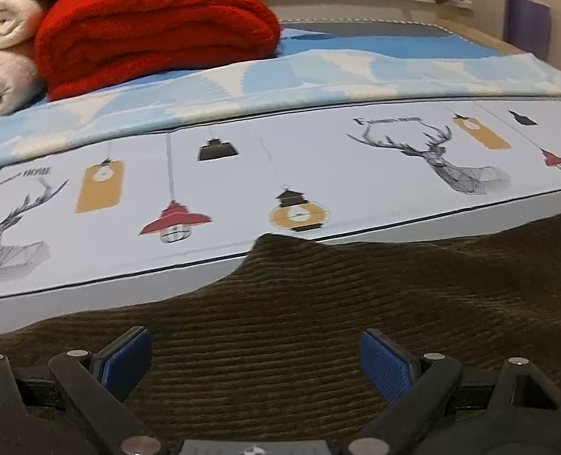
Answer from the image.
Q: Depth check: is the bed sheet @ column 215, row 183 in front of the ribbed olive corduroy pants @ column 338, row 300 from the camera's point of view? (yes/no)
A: no
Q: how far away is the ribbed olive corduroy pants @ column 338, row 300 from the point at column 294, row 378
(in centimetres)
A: Straight line: 7.8 cm.
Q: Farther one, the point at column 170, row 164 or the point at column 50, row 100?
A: It's the point at column 50, row 100.
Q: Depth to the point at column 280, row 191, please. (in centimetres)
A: The point at column 280, row 191 sits about 46.8 cm away.
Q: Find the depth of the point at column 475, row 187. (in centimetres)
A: 47.6 cm or so.
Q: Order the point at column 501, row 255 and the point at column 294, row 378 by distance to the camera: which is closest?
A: It's the point at column 294, row 378.
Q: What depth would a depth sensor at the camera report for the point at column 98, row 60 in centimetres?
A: I'd estimate 76.1 cm.
